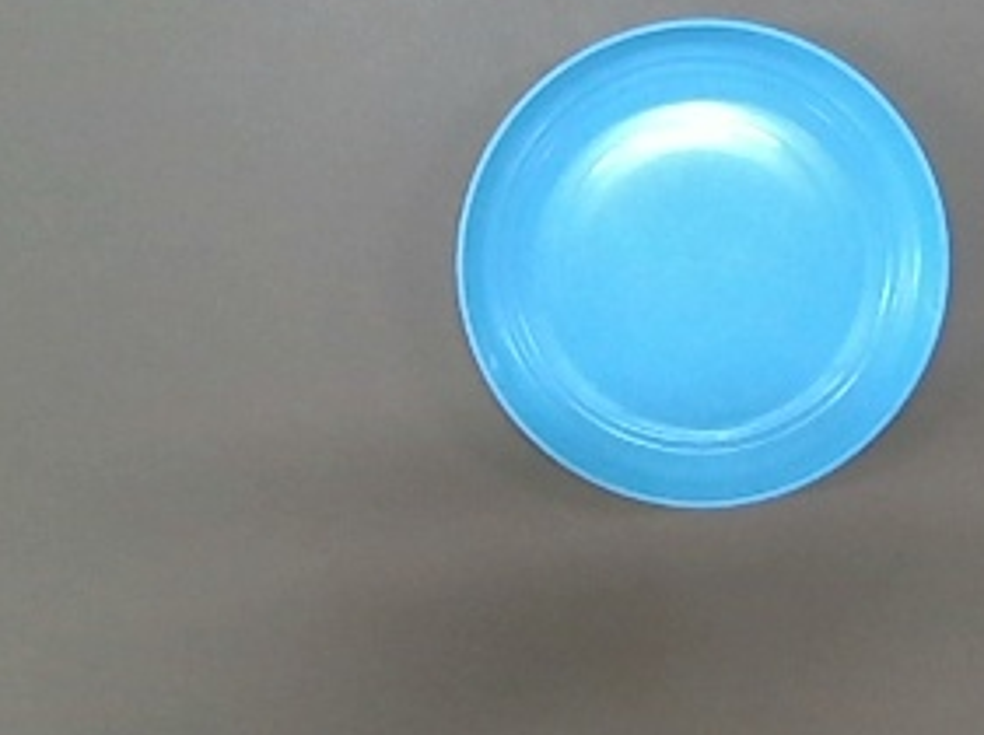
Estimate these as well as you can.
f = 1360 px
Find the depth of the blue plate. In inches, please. 22.2 in.
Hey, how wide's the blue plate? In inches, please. 7.7 in.
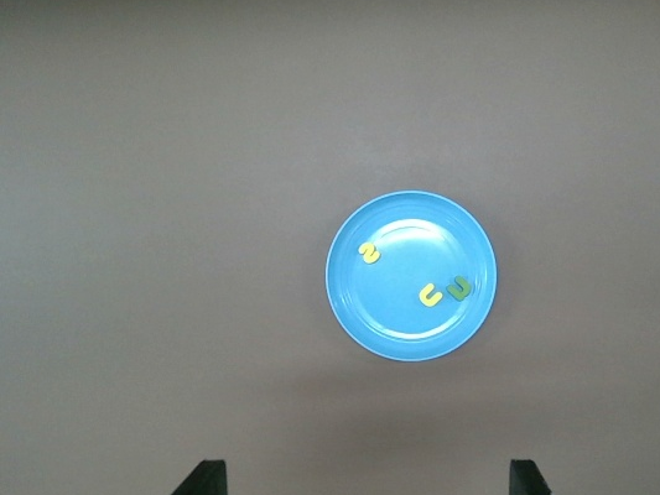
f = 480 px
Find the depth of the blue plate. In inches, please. 22.5 in.
